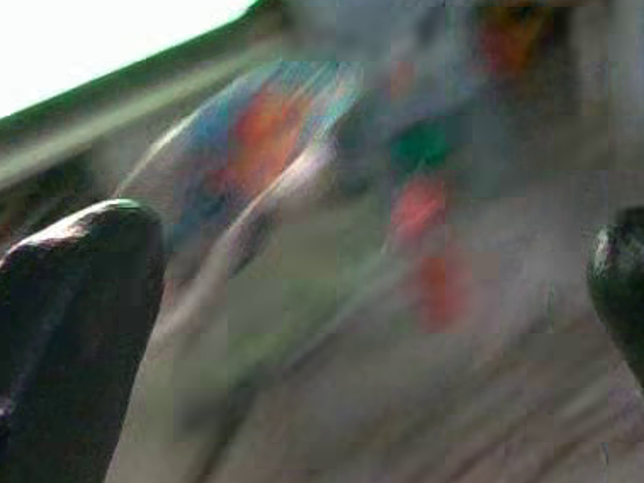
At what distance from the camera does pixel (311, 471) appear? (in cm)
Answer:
100.8
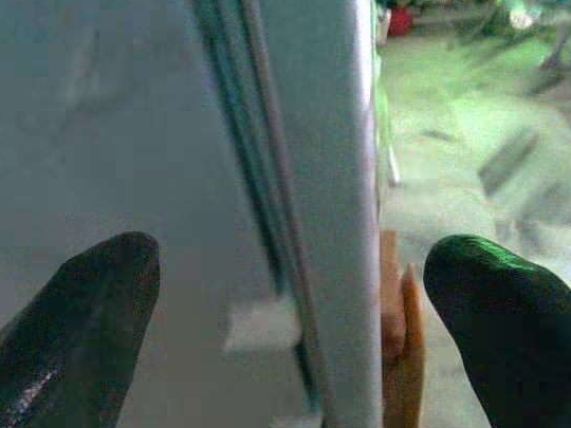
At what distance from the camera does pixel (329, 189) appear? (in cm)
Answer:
12.4
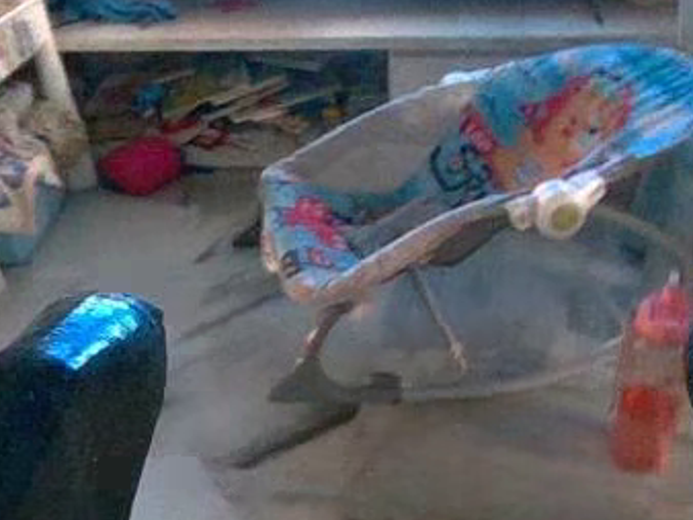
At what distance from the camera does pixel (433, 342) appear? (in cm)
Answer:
121.7
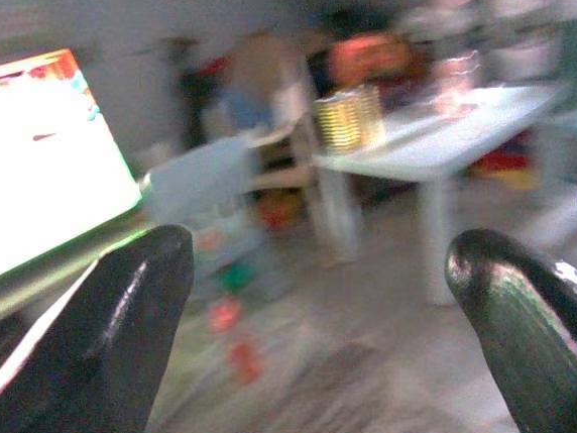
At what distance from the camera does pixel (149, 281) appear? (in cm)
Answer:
7.5
